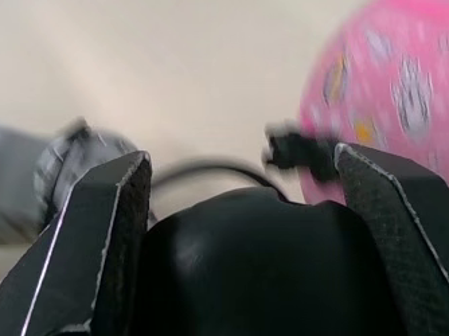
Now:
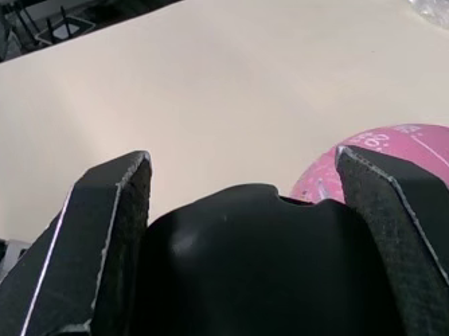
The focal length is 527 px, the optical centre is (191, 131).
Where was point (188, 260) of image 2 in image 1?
on the gripper
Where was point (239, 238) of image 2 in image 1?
on the gripper
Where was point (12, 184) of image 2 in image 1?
out of view
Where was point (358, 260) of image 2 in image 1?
on the gripper
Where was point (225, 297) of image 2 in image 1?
on the gripper
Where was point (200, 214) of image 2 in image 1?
on the gripper
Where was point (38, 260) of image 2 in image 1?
on the gripper
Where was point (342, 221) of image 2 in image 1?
on the gripper
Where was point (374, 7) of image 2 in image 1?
out of view
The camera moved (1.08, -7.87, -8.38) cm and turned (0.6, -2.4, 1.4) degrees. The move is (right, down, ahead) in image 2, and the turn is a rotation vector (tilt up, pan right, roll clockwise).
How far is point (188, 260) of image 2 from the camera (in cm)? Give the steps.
Same point in image 1: it moves with the camera, so can't triangulate
Estimated depth ≈ 7.8 cm
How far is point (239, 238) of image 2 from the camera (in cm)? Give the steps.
Same point in image 1: it moves with the camera, so can't triangulate
Estimated depth ≈ 8.0 cm
